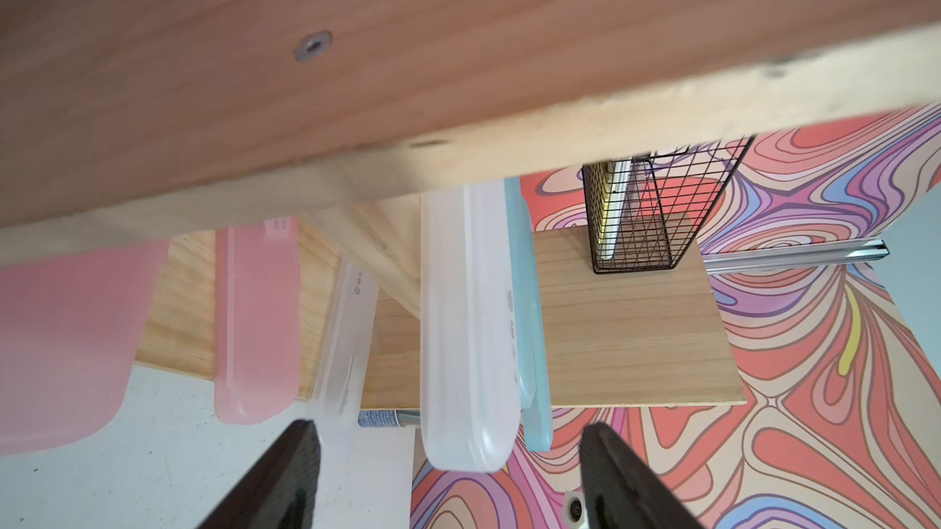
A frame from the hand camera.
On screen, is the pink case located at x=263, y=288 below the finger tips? no
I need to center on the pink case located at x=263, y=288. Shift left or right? left
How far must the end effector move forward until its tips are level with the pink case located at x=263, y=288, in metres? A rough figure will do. about 0.19 m
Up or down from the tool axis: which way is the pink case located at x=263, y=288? down
